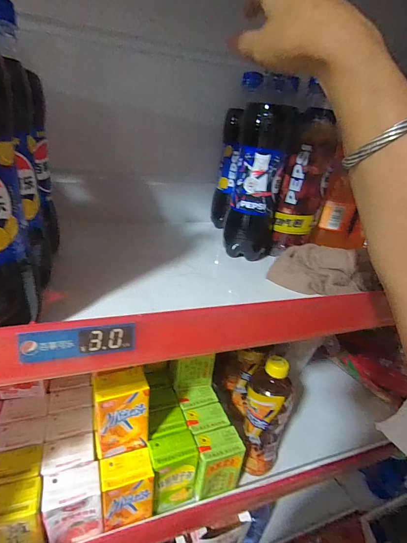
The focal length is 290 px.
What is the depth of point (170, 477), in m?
0.39
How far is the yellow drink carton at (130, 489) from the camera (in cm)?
38.7
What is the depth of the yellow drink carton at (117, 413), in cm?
38.4
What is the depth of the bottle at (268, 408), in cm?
44.4
